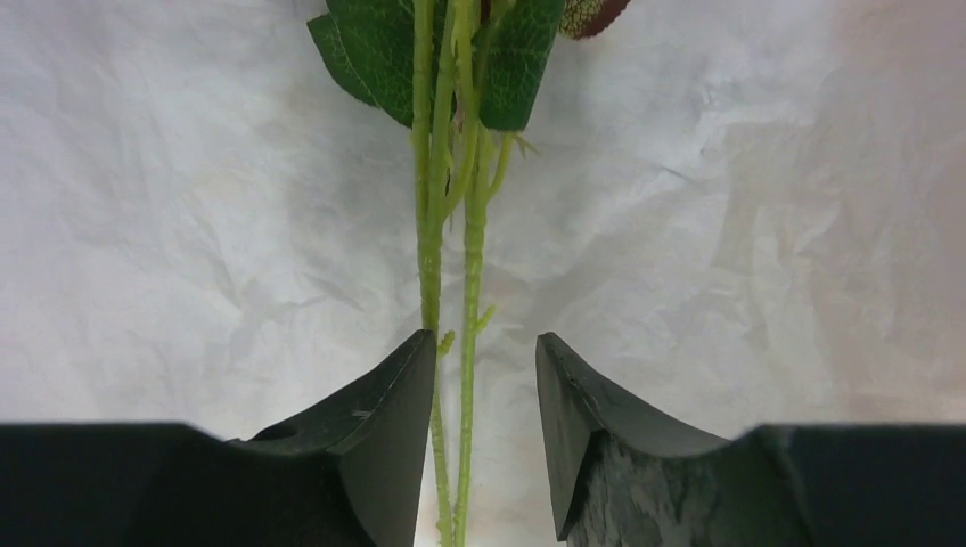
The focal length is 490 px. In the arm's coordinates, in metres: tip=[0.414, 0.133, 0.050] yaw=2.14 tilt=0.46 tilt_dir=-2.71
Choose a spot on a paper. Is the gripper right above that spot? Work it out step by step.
Paper: pixel (726, 221)
Where the gripper would land: (479, 283)
Gap right in the picture ≈ 0.095 m
Gap up in the picture ≈ 0.020 m
Picture right, in the arm's axes = (cos(yaw), sin(yaw)) = (cos(2.14), sin(2.14)) = (-0.539, 0.842)
Picture up, in the arm's axes = (-sin(yaw), cos(yaw)) = (-0.842, -0.539)
Move = gap right × picture right + gap up × picture up = 0.095 × (-0.539, 0.842) + 0.020 × (-0.842, -0.539) = (-0.068, 0.069) m
New position = tip + move = (0.414, 0.133) + (-0.068, 0.069) = (0.346, 0.202) m
Length of the move = √((-0.068)² + 0.069²) = 0.097 m
Lined up (within 0.02 m)? 0.097 ≥ 0.02, so no
